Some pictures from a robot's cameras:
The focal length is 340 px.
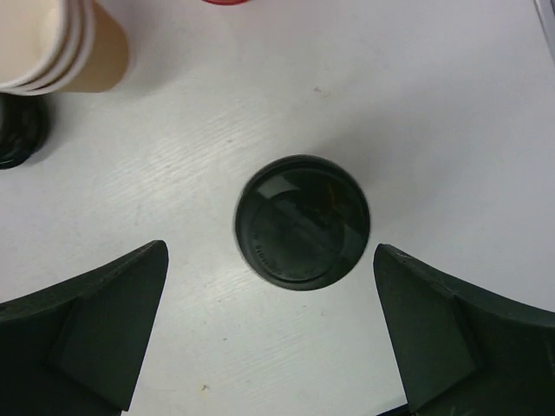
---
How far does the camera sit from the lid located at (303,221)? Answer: 8.3 inches
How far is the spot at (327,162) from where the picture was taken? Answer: 8.4 inches
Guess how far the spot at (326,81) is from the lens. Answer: 11.5 inches
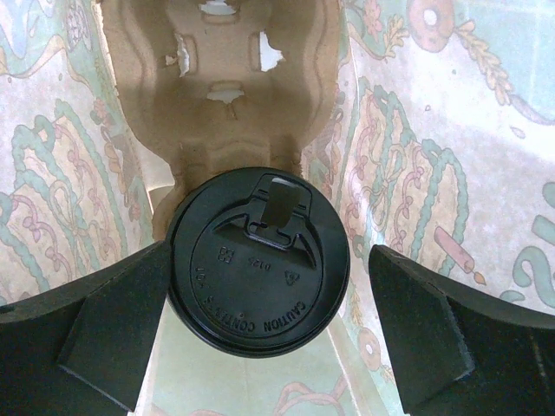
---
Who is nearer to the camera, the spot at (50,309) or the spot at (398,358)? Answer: the spot at (50,309)
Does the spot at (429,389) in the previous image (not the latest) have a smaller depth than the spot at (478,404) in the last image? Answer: no
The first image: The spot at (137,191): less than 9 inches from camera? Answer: no
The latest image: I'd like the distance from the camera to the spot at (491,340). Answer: 2.6 inches
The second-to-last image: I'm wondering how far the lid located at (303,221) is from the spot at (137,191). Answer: 7.1 inches
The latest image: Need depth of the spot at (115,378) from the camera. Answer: 3.8 inches
